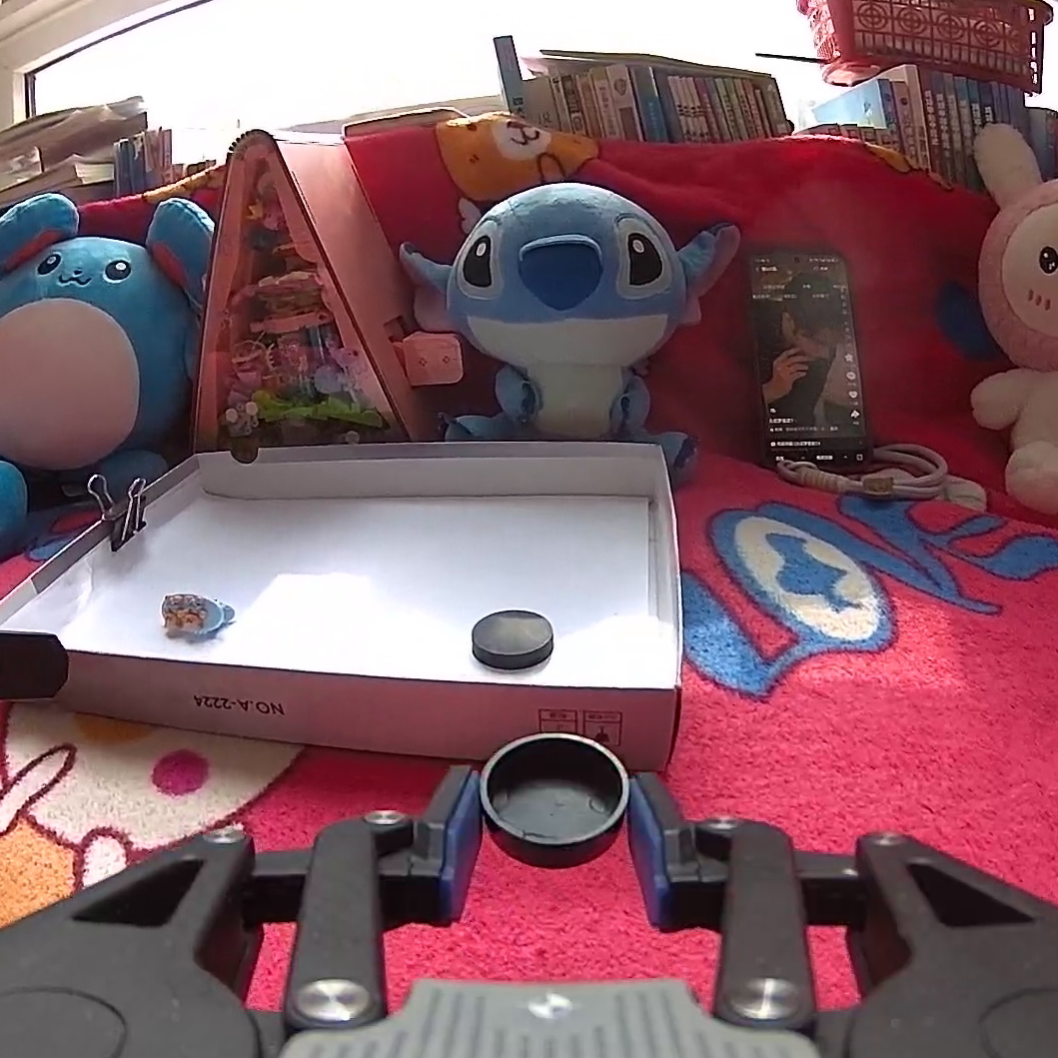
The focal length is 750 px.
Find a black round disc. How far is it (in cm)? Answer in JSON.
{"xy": [509, 640], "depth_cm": 30.0}
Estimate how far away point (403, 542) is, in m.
0.391
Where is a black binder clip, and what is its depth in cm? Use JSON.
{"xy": [125, 523], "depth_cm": 36.9}
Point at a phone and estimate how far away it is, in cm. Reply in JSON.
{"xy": [808, 361], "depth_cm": 47.9}
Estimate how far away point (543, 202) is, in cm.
40.0
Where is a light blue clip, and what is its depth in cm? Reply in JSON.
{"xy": [192, 617], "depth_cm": 31.1}
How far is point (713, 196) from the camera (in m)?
0.472
